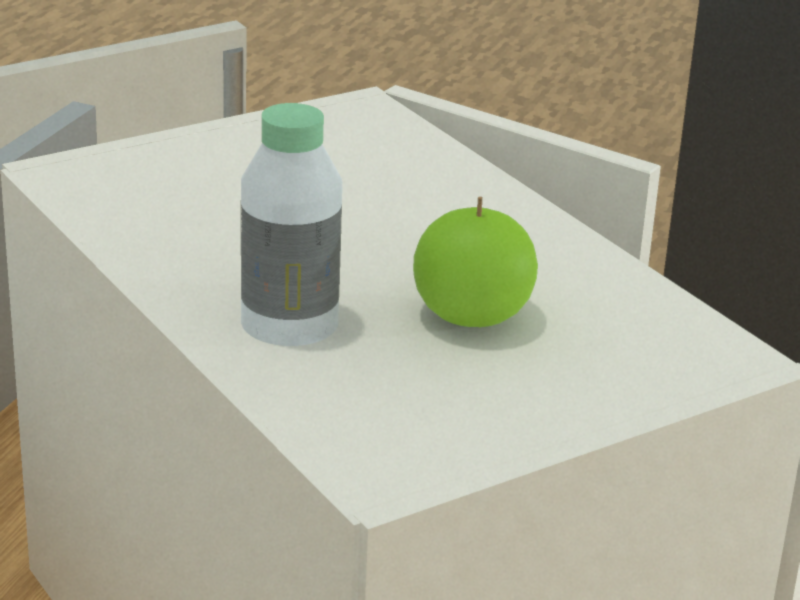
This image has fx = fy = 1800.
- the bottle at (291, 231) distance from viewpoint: 87 cm.
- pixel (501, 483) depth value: 80 cm.
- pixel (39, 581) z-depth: 119 cm.
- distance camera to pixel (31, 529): 118 cm.
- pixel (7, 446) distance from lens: 133 cm.
